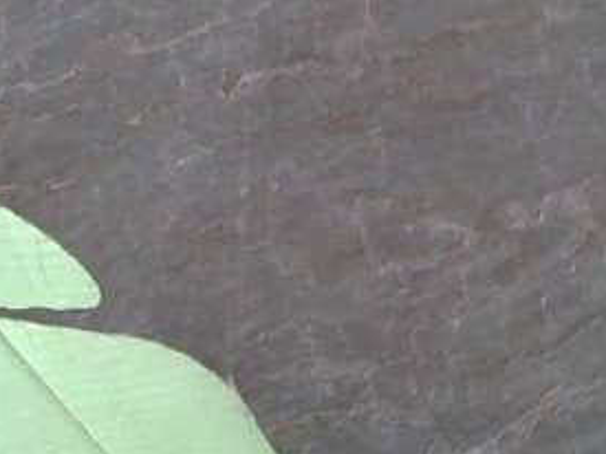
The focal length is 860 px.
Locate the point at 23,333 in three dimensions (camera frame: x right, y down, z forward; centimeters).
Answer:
(-5.2, 2.0, 16.0)

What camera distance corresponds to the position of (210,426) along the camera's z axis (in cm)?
17.6

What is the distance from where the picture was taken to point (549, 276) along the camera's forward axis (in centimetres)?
26.7

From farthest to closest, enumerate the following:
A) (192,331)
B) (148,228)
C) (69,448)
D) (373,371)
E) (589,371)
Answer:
(148,228) > (192,331) > (373,371) > (589,371) > (69,448)

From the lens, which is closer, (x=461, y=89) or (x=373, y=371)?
(x=373, y=371)

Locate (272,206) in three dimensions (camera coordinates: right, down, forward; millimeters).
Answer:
(-12, -8, 321)

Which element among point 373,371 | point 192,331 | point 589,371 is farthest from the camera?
point 192,331

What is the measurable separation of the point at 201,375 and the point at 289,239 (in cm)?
14.7

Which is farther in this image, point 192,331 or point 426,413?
point 192,331

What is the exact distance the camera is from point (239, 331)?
0.300 meters

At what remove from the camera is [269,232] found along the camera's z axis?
1.035 ft

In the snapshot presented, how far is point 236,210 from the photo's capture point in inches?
12.86

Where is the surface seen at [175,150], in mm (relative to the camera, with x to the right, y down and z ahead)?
(-52, -31, 354)

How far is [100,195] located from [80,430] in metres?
0.194

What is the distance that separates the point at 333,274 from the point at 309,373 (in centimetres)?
3.6

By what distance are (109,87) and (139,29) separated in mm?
32

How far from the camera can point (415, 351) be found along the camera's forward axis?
272 millimetres

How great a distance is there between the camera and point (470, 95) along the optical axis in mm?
311

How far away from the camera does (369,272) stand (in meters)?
0.292

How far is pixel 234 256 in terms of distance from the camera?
1.039 ft

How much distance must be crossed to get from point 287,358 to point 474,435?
6.8 cm

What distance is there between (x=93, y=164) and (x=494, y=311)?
0.614ft

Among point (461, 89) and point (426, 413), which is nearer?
point (426, 413)
